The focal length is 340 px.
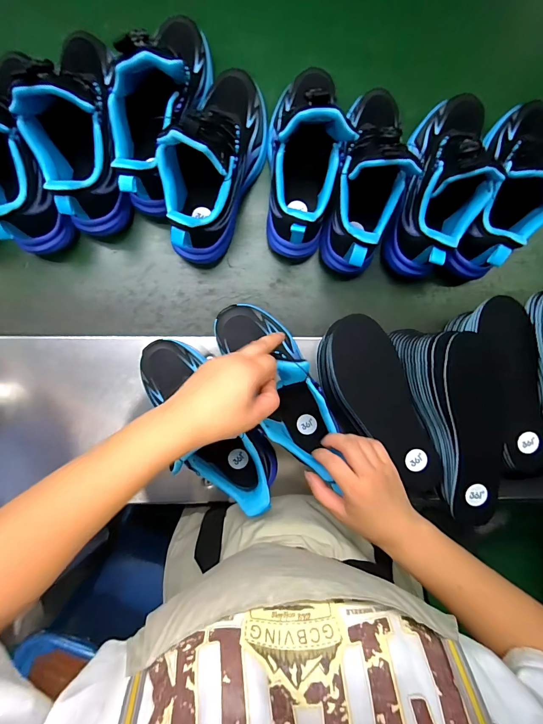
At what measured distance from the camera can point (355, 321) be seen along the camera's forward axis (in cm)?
42.0

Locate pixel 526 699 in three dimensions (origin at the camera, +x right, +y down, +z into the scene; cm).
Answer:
(13.8, 18.3, 18.3)

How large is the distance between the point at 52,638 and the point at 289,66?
1032 millimetres

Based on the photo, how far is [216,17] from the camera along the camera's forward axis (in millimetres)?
500

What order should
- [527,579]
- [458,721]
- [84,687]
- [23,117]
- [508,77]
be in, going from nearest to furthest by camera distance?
[458,721], [84,687], [23,117], [508,77], [527,579]

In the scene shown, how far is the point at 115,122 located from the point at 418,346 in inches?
17.41

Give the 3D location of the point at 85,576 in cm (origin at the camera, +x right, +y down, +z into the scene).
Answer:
(-50.5, 58.5, 91.7)

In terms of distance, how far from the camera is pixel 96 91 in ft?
1.31

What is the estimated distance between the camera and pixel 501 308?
1.384ft

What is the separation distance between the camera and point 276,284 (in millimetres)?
491

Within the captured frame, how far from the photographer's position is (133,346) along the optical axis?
1.501 feet

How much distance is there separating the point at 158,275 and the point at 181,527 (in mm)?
378

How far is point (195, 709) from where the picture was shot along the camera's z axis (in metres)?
0.16

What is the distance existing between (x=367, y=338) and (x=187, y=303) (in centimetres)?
25.5

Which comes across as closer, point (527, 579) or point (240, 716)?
point (240, 716)

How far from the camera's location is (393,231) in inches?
18.46

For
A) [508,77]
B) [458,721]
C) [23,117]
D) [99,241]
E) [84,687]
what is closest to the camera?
[458,721]

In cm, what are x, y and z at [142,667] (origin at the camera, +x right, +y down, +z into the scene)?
(-7.4, 17.6, 19.3)

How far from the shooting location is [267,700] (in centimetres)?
16.8

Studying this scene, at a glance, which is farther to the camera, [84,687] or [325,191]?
[325,191]

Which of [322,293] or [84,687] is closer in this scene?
[84,687]

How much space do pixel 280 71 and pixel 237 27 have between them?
0.10m

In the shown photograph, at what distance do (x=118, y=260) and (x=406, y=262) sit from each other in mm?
417
